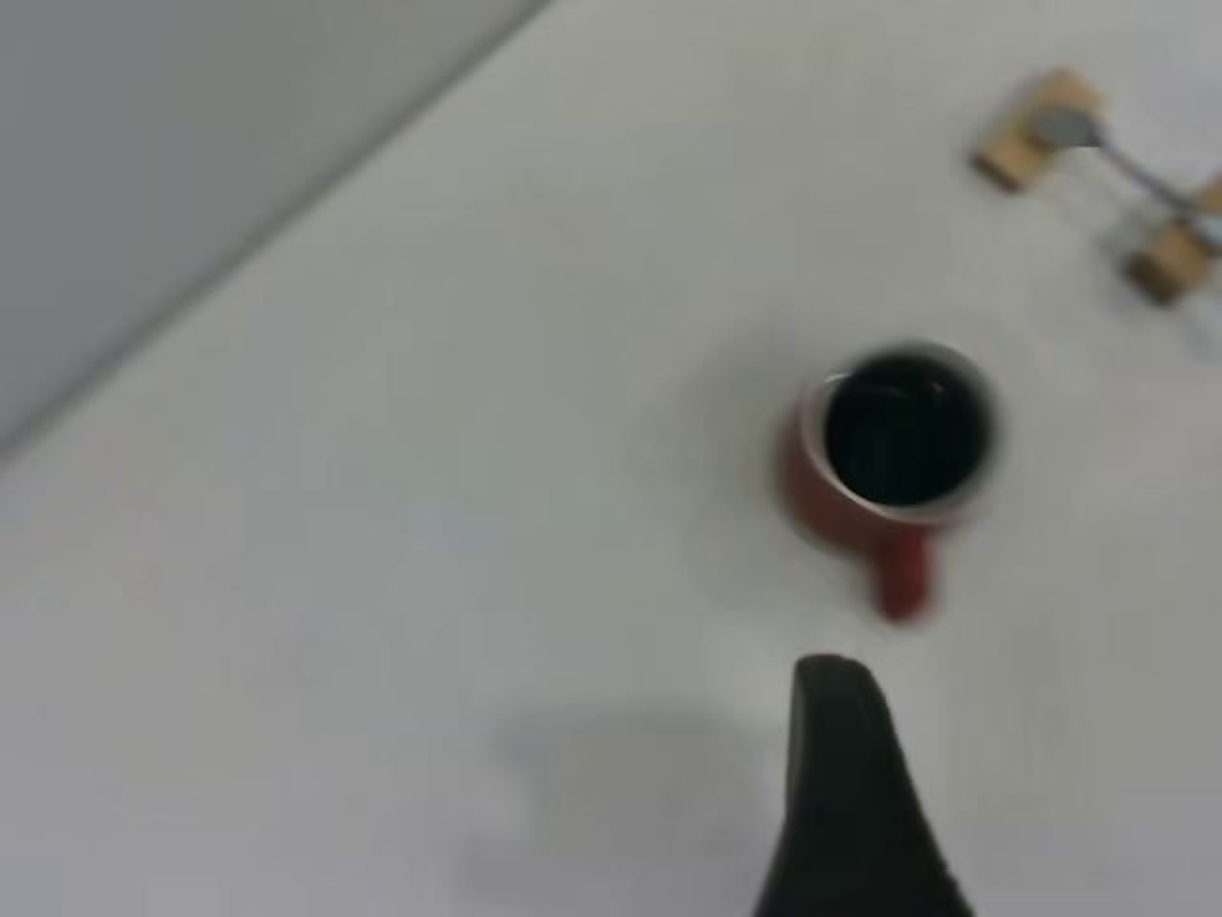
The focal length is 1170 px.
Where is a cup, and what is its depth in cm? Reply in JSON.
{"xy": [892, 440], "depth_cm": 53.0}
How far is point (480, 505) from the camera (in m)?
0.570
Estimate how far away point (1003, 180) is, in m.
0.588
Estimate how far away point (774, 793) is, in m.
0.528
